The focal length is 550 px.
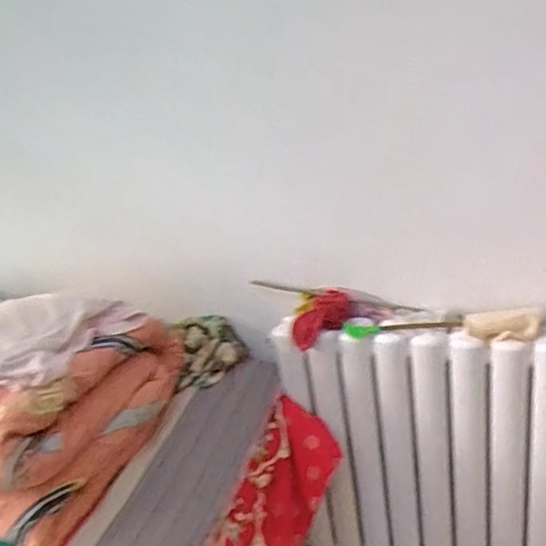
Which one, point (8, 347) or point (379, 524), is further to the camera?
point (379, 524)

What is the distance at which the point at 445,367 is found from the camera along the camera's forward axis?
1.00 metres

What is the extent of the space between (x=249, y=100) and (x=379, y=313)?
0.63 metres

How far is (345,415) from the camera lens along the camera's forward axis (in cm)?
114.1

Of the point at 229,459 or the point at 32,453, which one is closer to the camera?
the point at 32,453

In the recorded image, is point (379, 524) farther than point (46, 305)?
Yes

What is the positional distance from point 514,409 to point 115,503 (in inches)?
28.74

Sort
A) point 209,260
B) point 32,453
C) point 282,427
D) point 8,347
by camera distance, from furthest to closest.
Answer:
1. point 209,260
2. point 282,427
3. point 8,347
4. point 32,453

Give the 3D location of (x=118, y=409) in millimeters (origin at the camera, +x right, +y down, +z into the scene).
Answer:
(-291, 258, 1037)

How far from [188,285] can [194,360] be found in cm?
26.5

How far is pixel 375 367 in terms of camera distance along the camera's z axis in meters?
1.06

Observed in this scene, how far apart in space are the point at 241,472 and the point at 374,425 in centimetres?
29.1

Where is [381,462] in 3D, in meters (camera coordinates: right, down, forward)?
(0.229, 0.400, 1.162)

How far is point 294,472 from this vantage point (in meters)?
1.12

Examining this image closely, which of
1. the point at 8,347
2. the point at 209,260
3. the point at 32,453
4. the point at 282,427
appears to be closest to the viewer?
the point at 32,453

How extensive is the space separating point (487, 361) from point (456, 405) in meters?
0.11

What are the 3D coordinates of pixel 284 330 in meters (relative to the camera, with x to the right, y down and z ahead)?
(0.024, 0.118, 1.126)

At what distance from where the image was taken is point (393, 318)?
1.09 m

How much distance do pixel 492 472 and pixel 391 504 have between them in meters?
0.25

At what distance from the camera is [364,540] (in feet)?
4.16

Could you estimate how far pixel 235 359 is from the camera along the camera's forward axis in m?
1.22

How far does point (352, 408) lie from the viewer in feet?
3.70

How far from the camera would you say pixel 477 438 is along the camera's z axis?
1.04 m
